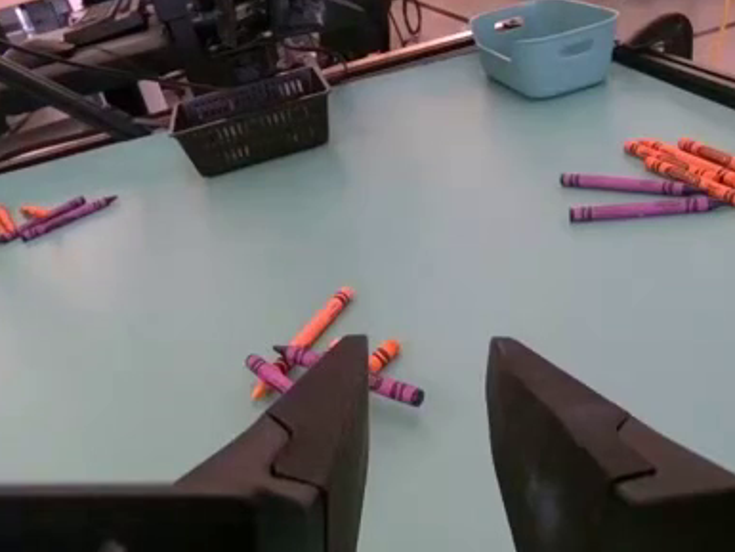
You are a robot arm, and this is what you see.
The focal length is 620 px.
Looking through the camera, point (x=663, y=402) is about 244mm away.
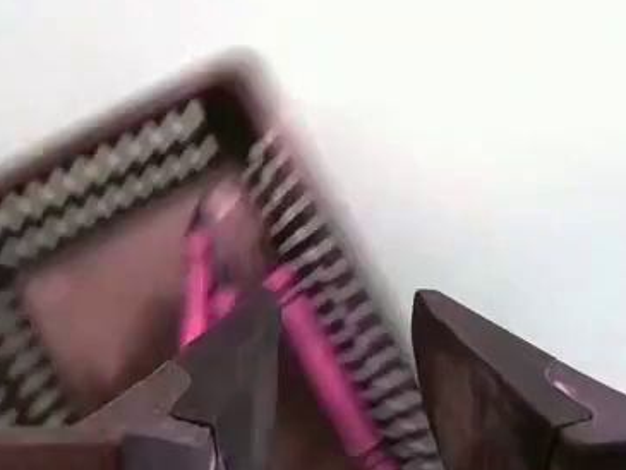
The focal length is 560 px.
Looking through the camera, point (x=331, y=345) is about 167mm away.
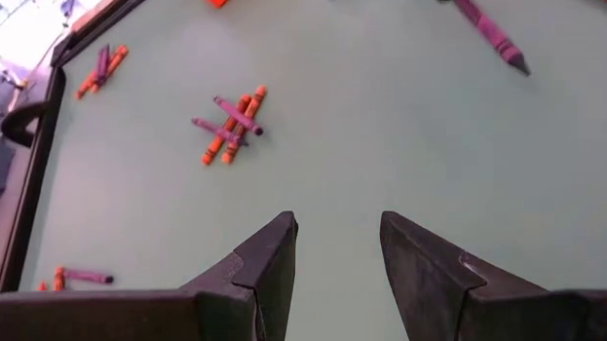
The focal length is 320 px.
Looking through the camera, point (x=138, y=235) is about 336mm away.
